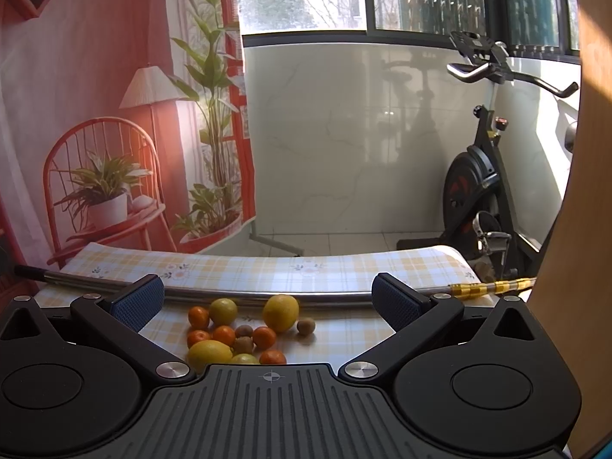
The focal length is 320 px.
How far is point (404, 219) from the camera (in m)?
1.62
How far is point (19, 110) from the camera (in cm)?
62.0
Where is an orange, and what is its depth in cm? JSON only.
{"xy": [264, 337], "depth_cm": 44.2}
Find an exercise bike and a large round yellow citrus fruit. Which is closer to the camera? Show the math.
Exercise bike: at (479, 215), depth ≈ 79.6 cm
Large round yellow citrus fruit: at (281, 310), depth ≈ 47.0 cm
Comparison: 47.0 < 79.6
Closer to the camera: large round yellow citrus fruit
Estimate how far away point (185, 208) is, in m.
1.18
